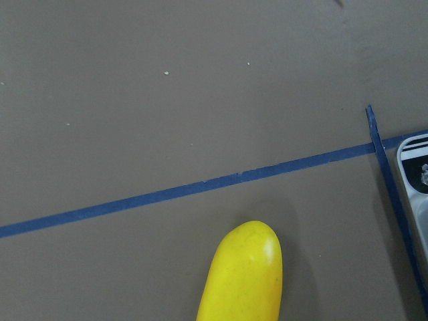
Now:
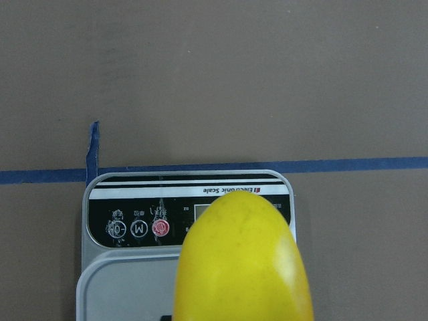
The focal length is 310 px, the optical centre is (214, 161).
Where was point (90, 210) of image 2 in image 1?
[404, 169]
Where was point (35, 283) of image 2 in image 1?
[361, 237]
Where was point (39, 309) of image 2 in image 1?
[370, 256]
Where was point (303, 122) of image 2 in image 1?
out of view
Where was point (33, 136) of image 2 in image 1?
[326, 125]
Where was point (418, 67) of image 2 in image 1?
out of view
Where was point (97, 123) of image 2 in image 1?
[370, 106]
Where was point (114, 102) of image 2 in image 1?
[378, 87]
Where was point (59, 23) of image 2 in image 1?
[319, 36]
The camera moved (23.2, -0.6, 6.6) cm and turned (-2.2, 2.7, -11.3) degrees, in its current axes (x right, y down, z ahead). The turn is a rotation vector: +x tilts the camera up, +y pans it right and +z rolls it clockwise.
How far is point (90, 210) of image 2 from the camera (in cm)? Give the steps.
In image 1: (404, 169)
Lens distortion: small
Corrected for the turn = (404, 169) rotated by (2.2, -2.7, 11.3) degrees = (380, 192)
Shift in x = 380 - 90 = 290 px
Pixels from centre = 380 - 214 = 166 px
Depth = (focal length × move right - pixels from centre × move ahead) / shift = (310 × 23.2 - 166 × 6.6) / 290 = (7192 - 1095.6) / 290 = 6096.4 / 290 = 21.0 cm
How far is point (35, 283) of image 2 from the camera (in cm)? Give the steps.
In image 1: (361, 237)
Lens distortion: small
Corrected for the turn = (361, 237) rotated by (2.2, -2.7, 11.3) degrees = (326, 248)
Shift in x = 326 - 35 = 291 px
Pixels from centre = 326 - 214 = 112 px
Depth = (focal length × move right - pixels from centre × move ahead) / shift = (310 × 23.2 - 112 × 6.6) / 291 = (7192 - 739.2) / 291 = 6452.8 / 291 = 22.2 cm
